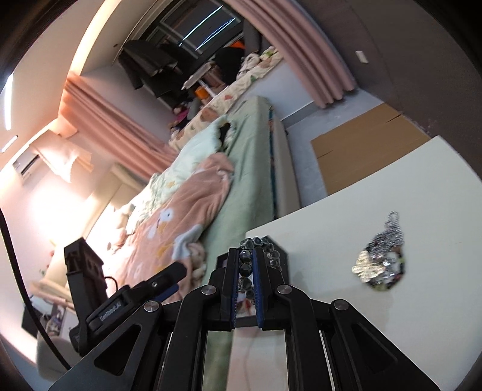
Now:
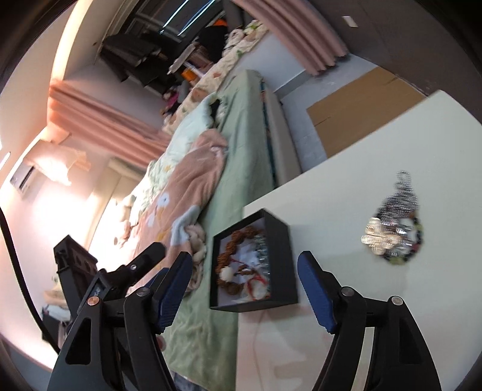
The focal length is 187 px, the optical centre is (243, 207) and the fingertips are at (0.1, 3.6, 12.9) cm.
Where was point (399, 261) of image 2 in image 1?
[383, 288]
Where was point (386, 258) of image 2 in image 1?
[372, 285]
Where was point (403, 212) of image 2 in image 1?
[389, 246]
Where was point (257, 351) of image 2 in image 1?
[248, 367]
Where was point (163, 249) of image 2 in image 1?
[183, 269]
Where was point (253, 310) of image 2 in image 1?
[249, 326]
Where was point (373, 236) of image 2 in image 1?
[362, 267]
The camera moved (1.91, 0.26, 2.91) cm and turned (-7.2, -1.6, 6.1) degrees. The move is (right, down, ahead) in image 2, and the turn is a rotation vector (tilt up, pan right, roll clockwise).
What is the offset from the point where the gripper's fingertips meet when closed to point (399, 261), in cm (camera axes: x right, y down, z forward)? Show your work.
Same point in image 1: (383, 288)
Lens distortion: too large to triangulate
Depth: about 13.0 cm
Right of the camera: about 15.4 cm
Down from the camera: about 5.4 cm
Offset = (right, down, depth) - fingertips = (15.4, 5.4, 13.0) - (0.1, 3.6, 12.9) = (15.3, 1.8, 0.1) cm
Is that point where the fingertips would close? no
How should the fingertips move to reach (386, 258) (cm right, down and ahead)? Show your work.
Same point in image 1: (372, 285)
Lens distortion: too large to triangulate
Depth: about 14.3 cm
Right of the camera: about 14.6 cm
Down from the camera: about 5.2 cm
Offset = (right, down, depth) - fingertips = (14.6, 5.2, 14.3) - (0.1, 3.6, 12.9) = (14.5, 1.6, 1.4) cm
Is that point where the fingertips would close? no
